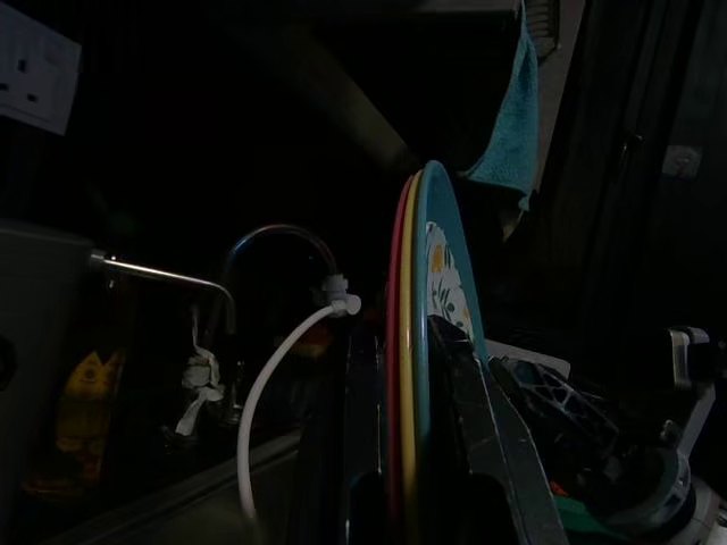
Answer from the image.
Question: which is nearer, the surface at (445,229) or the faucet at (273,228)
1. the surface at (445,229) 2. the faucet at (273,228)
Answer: 1.

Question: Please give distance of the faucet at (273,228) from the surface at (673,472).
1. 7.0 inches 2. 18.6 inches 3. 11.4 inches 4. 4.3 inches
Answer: 2.

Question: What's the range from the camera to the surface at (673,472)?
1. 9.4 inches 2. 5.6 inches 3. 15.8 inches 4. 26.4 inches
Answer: 1.

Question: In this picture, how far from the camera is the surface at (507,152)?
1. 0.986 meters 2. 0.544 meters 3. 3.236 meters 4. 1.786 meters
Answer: 2.

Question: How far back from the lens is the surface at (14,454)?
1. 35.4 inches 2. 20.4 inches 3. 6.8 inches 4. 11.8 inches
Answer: 4.

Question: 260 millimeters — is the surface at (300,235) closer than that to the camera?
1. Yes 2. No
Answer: 2.

